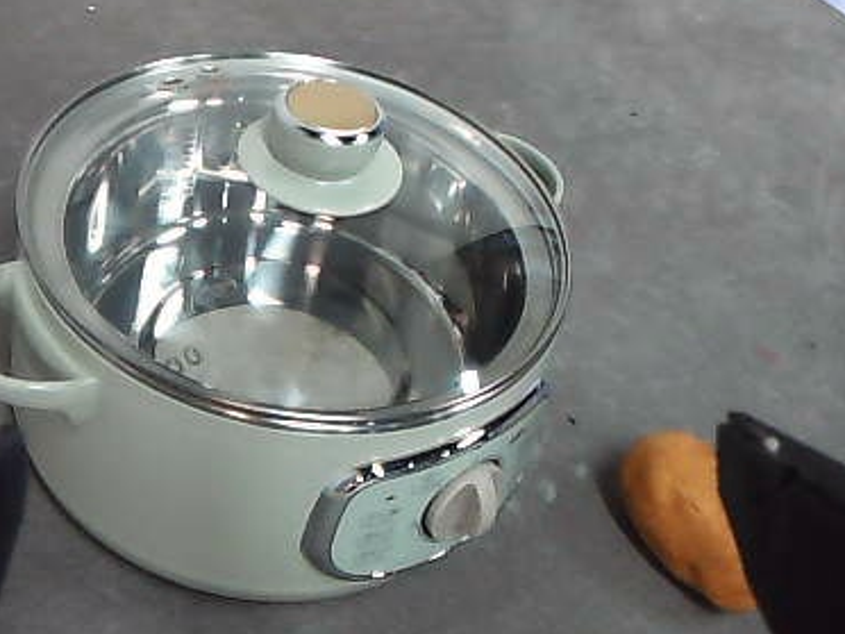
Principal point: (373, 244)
Output the position of the knob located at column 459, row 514 minus the position of the fingertips, along camera axes x right, y down, z forward, in centimetres. -> (3.4, 8.0, 27.6)
Please report the offset of the lid from the fingertips as a signed x, y, z triple in centimetres along the camera axes x right, y down, z forward. -> (-4.1, -0.2, 43.4)
